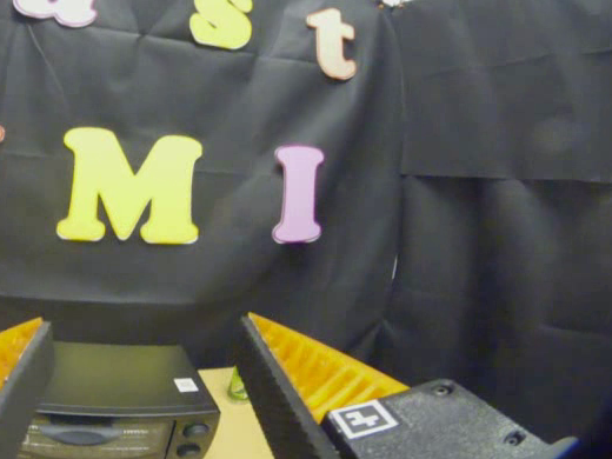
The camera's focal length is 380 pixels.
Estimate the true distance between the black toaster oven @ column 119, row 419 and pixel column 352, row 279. 33.8 inches.
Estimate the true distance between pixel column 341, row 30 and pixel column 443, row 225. 29.4 inches.
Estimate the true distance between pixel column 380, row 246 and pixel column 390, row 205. 5.8 inches.
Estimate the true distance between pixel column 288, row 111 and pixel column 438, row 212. 22.2 inches.
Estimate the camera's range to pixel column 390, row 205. 47.1 inches.
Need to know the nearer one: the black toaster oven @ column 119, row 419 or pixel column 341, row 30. The black toaster oven @ column 119, row 419.
